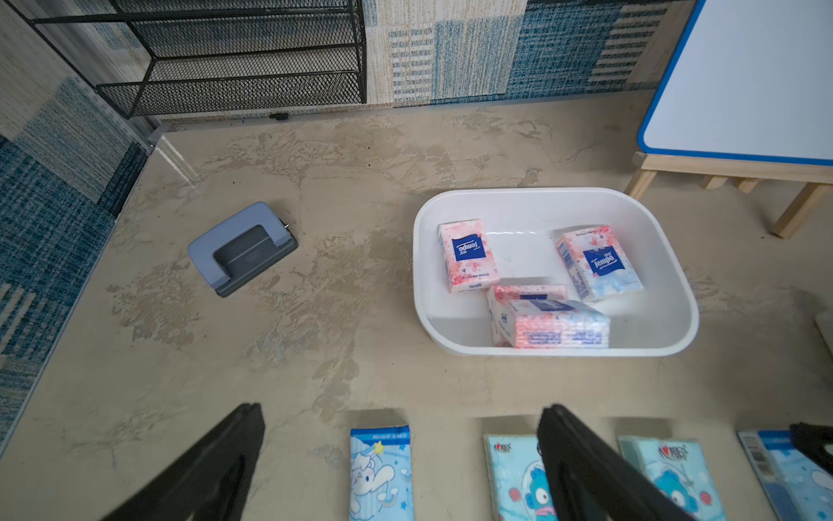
- Would the hand remain short of the white storage box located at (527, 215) following a 4 inches forward move along its axis? True or false?
- true
- If the end effector travels 5 inches straight along where it's pointed, does it stop short of the tissue pack located at (603, 274)? True or false?
- true
